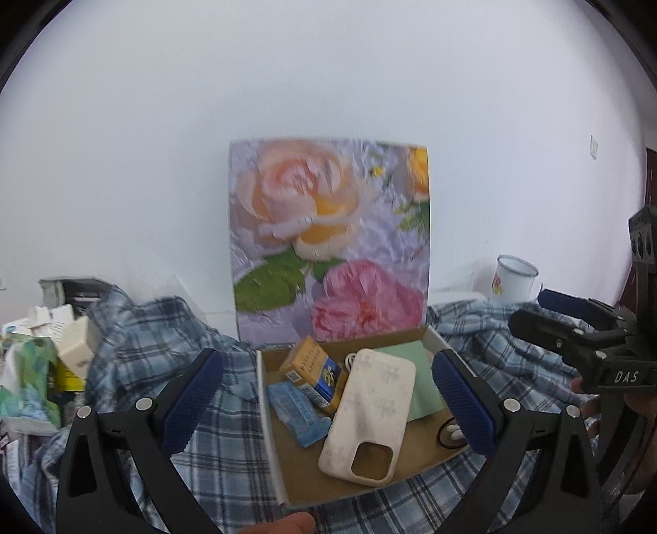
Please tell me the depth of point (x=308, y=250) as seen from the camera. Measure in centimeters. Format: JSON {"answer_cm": 34.5}
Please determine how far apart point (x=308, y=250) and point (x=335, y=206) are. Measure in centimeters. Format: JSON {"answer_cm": 7.1}
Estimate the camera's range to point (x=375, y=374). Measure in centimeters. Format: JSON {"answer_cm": 25.4}
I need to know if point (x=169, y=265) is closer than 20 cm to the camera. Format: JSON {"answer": false}
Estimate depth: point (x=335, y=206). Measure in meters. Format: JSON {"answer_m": 0.339}
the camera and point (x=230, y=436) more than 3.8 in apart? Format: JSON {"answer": true}
